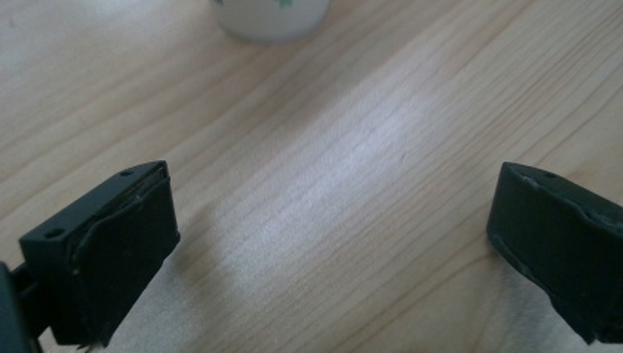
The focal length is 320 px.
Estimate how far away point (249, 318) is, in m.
0.088
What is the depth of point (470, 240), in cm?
9.5
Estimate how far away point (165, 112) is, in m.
0.120
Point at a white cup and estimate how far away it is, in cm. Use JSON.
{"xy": [268, 16], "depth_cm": 12.8}
